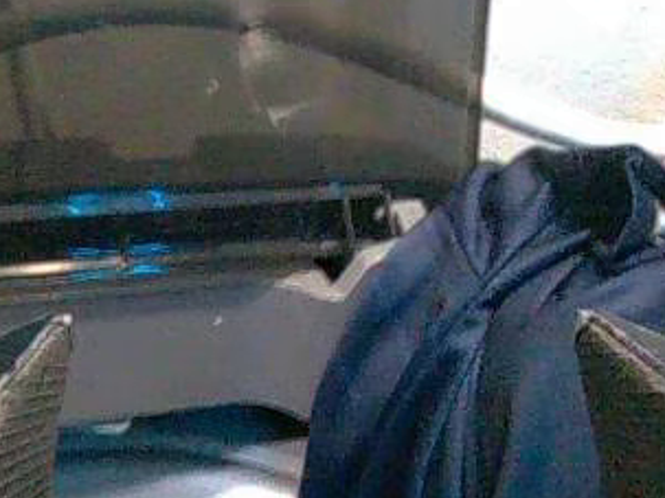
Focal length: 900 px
| d(the surface at <86, 262>, the surface at <382, 281>) | 0.124 meters |
| lens-to-surface at <268, 170> distance | 0.397 meters |
| camera range to the surface at <84, 253> | 0.369 meters |
